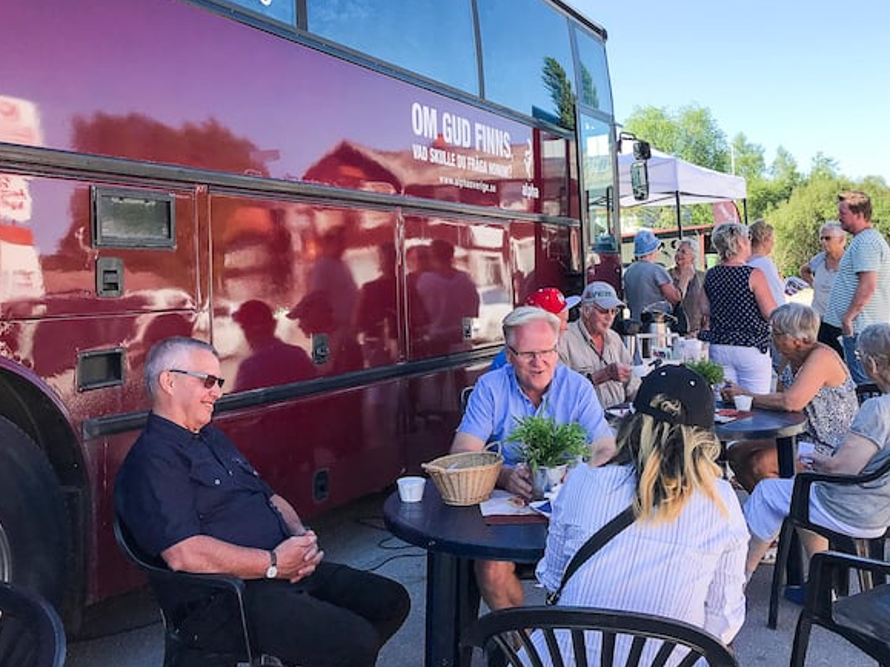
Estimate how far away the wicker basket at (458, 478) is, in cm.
295.1
